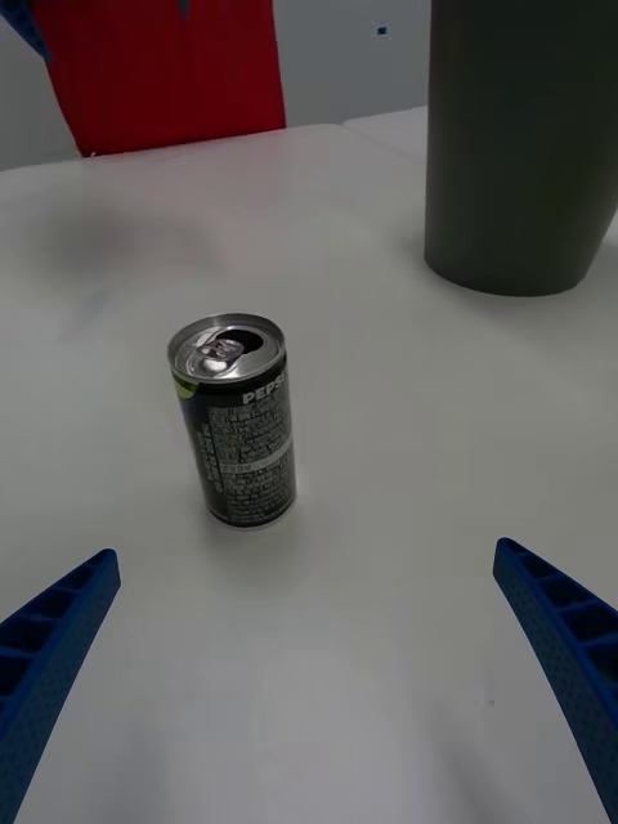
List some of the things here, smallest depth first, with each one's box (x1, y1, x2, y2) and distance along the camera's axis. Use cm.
dark green trash bin: [425, 0, 618, 295]; 38.9 cm
red chair: [33, 0, 286, 156]; 77.3 cm

